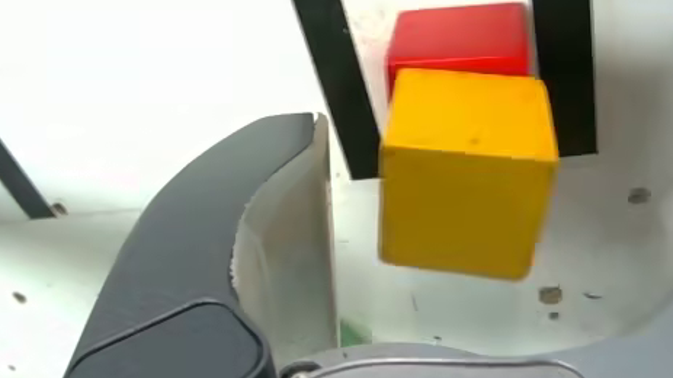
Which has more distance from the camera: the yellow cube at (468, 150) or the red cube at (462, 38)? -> The red cube.
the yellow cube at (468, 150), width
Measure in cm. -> About 4.0 cm.
